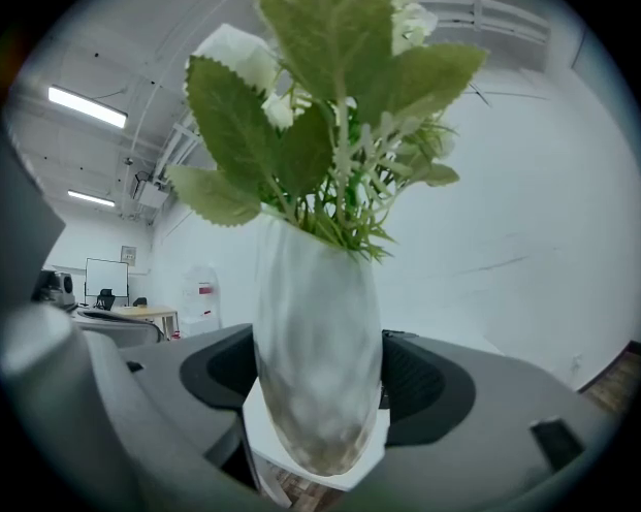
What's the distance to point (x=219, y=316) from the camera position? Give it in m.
1.475
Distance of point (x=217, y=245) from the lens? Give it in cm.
161.5
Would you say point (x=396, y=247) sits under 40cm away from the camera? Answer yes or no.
No
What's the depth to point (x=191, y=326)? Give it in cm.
119.9
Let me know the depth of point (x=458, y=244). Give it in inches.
26.9
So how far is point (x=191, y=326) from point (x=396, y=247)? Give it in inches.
74.2
